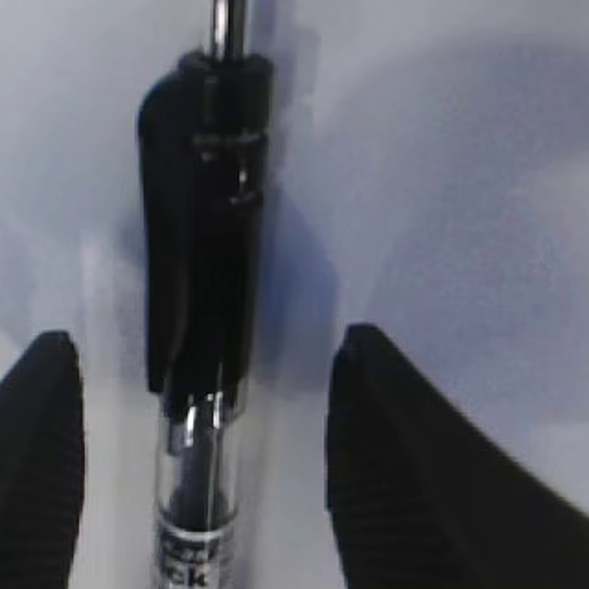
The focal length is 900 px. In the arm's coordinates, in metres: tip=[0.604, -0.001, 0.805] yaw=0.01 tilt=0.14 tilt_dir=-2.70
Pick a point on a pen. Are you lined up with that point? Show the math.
Pen: pixel (207, 311)
Spot straight below the gripper: (199, 354)
Gap right in the image ≈ 0.001 m
Gap up in the image ≈ 0.010 m
Image right, in the arm's axes = (cos(yaw), sin(yaw)) = (cos(0.01), sin(0.01)) = (1.000, 0.010)
Image up, in the arm's axes = (-sin(yaw), cos(yaw)) = (-0.010, 1.000)
Move = gap right · image right + gap up · image up = 0.001 · (1.000, 0.010) + 0.010 · (-0.010, 1.000) = (0.001, 0.010) m
Goal = tip + move = (0.604, -0.001) + (0.001, 0.010) = (0.605, 0.009) m
Length of the move = √(0.001² + 0.010²) = 0.010 m
Lined up (within 0.02 m)? 0.010 < 0.02, so yes
